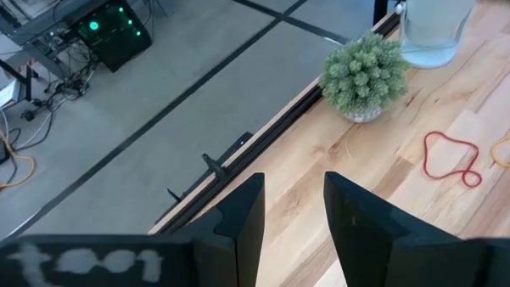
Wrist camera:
- finger-to-spiky green plant ball gap: 35.0 centimeters
